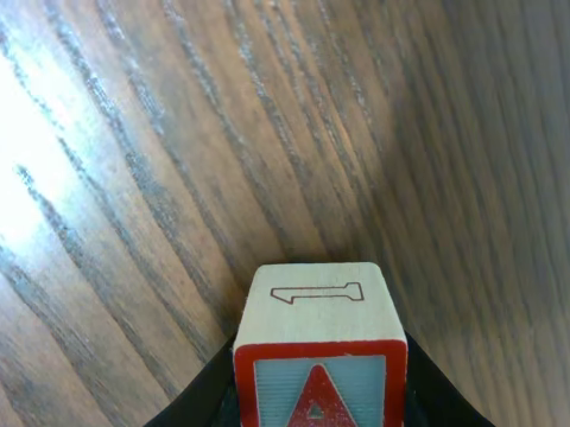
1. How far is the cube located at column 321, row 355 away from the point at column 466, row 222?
5.9 cm.
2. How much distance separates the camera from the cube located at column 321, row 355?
6.8 cm.
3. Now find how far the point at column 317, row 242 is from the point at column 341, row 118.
3.0 cm.
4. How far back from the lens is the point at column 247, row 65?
8.0 cm.
